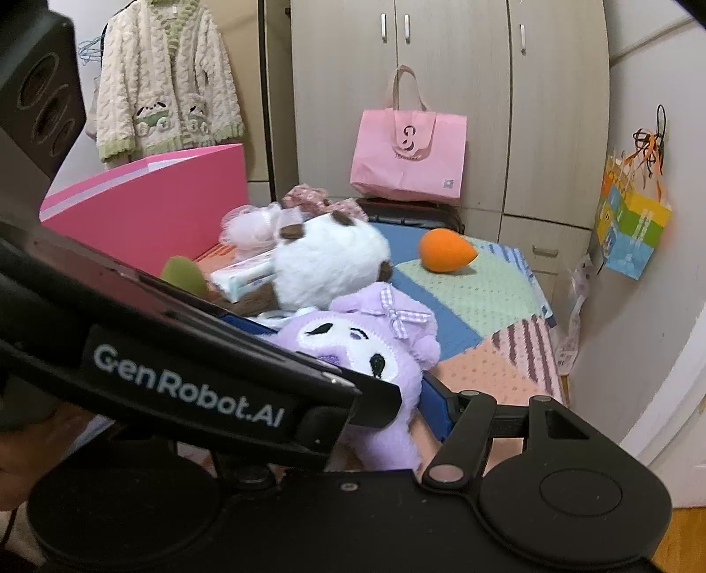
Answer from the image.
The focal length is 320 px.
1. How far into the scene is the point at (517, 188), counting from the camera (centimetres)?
About 90.2 cm.
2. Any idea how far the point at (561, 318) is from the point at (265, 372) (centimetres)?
Roughly 119.4 cm.
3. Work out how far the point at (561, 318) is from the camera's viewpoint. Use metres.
I'd estimate 0.977 m.
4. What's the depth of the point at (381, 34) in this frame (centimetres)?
Roughly 75.7 cm from the viewpoint.
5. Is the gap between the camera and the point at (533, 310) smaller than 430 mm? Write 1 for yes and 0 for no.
1
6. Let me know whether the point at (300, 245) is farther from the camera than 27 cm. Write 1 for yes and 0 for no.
0
